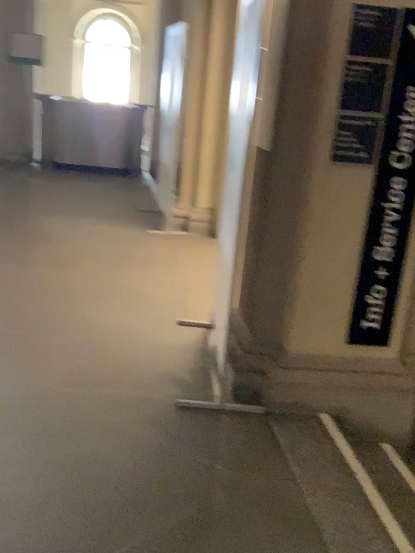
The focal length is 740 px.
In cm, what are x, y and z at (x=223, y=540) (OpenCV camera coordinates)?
(6, 89, 247)

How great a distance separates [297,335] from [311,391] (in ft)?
0.90

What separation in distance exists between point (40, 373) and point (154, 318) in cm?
117

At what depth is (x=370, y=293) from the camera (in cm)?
351

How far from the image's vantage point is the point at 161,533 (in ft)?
8.12

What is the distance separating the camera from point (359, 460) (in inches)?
133

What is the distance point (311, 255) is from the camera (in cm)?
347

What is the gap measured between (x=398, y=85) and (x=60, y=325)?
7.58 feet

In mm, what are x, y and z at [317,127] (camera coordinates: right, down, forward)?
(483, -650, 3305)

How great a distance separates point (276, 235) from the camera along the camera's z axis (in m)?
3.60

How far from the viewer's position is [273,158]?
3554 mm

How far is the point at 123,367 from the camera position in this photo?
388 centimetres

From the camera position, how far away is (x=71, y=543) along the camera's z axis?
237cm

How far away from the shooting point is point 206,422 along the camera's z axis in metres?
3.34

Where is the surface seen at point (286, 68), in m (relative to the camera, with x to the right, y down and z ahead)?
(0.36, -0.93, 3.41)
